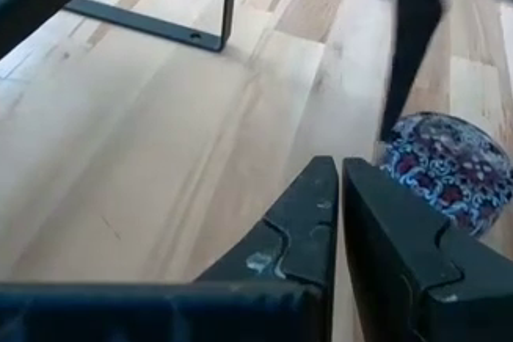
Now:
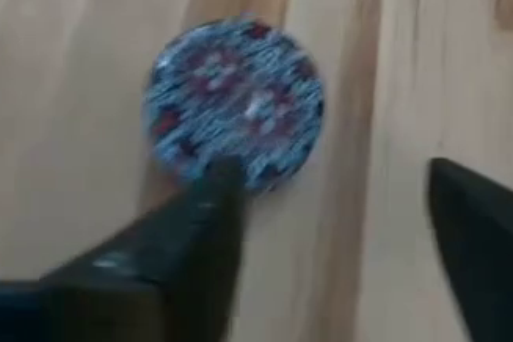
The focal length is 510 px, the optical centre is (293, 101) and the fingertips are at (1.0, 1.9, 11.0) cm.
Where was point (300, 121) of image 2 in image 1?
[501, 177]
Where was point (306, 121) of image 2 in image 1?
[506, 178]
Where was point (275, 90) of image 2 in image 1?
[480, 155]
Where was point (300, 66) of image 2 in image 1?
[492, 146]
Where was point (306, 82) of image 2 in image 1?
[499, 155]
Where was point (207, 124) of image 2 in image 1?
[439, 166]
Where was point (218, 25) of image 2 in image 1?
[429, 115]
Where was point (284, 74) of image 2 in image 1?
[484, 147]
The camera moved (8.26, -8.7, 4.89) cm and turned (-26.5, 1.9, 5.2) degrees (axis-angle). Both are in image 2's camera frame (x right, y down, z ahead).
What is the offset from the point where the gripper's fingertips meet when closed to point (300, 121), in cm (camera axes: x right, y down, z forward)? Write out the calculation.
Same point in image 1: (501, 177)
Lens distortion: small
With the camera's turn undone = (501, 177) rotated by (26.5, -1.9, -5.2) degrees = (486, -84)
Parallax in y = -84 - 121 = -205 px
Pixels from centre = -84 - 101 = -185 px
Depth = (focal length * move down - pixels from centre * move ahead) / parallax = (510 * (-8.7) - (-185) * 4.89) / (-205) = (-4437 - (-904.65)) / (-205) = -3532.35 / (-205) = 17.2 cm
Right of the camera = (x - centre x) * depth / focal length = (300 - 293) * 17.2 / 510 = 0.2 cm
Down from the camera = (y - centre y) * depth / focal length = (121 - 101) * 17.2 / 510 = 0.7 cm
Offset = (right, down, depth) - fingertips = (0.2, 0.7, 17.2) - (1.0, 1.9, 11.0) = (-0.8, -1.2, 6.2) cm
Between the fingers? no
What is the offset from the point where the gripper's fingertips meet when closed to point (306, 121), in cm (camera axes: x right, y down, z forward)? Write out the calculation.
Same point in image 1: (506, 178)
Lens distortion: small
With the camera's turn undone = (506, 178) rotated by (26.5, -1.9, -5.2) degrees = (491, -83)
Parallax in y = -83 - 121 = -204 px
Pixels from centre = -83 - 101 = -184 px
Depth = (focal length * move down - pixels from centre * move ahead) / parallax = (510 * (-8.7) - (-184) * 4.89) / (-204) = (-4437 - (-899.76)) / (-204) = -3537.24 / (-204) = 17.3 cm
Right of the camera = (x - centre x) * depth / focal length = (306 - 293) * 17.3 / 510 = 0.4 cm
Down from the camera = (y - centre y) * depth / focal length = (121 - 101) * 17.3 / 510 = 0.7 cm
Offset = (right, down, depth) - fingertips = (0.4, 0.7, 17.3) - (1.0, 1.9, 11.0) = (-0.6, -1.2, 6.3) cm
Between the fingers? no
